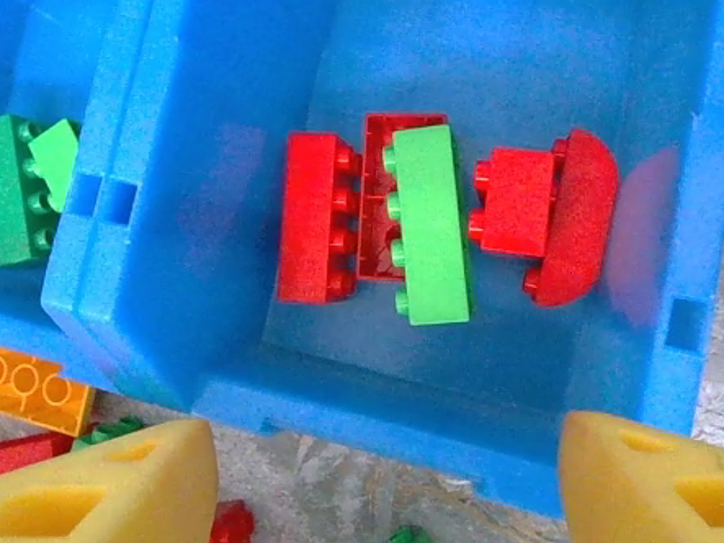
Input: Jaw opening for the red lego at pixel (319, 241) (centimeters)? Answer in JSON.
Output: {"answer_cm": 2.6}
Input: Report the longest visible dimension of the red lego at pixel (319, 241). I need it in centimeters. Answer in JSON.
Output: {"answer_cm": 6.4}
